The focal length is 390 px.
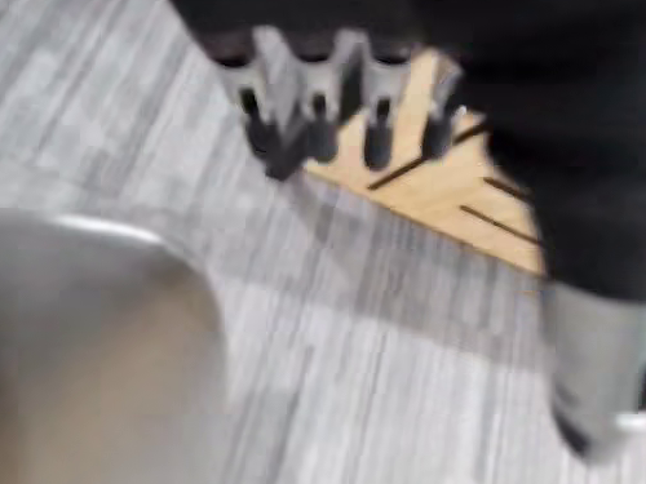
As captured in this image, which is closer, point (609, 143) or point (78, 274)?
point (609, 143)

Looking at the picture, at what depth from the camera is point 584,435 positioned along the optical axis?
4.57 inches

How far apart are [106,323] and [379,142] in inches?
4.72

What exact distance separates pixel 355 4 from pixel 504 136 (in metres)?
0.039

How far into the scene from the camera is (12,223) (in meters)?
0.095

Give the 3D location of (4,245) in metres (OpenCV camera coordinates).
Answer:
(-0.066, 0.001, 0.089)

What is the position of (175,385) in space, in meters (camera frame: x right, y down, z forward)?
(-0.036, 0.035, 0.101)

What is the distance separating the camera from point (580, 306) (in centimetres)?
8.5

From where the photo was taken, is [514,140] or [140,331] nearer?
[514,140]

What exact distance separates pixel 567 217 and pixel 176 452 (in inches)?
3.81

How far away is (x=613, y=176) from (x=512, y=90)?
2.1 cm

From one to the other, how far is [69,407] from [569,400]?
126 millimetres

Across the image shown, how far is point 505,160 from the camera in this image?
7.2 centimetres

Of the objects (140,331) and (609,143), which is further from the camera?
(140,331)

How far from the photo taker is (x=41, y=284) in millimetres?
87

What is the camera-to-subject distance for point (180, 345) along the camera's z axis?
0.364 feet

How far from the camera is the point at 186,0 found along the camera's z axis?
8.7 centimetres

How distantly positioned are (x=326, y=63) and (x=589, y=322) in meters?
0.120

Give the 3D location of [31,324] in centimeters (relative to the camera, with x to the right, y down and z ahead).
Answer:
(-5.3, 1.5, 7.8)

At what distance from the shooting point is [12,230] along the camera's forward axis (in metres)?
0.093

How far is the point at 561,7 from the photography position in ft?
0.143
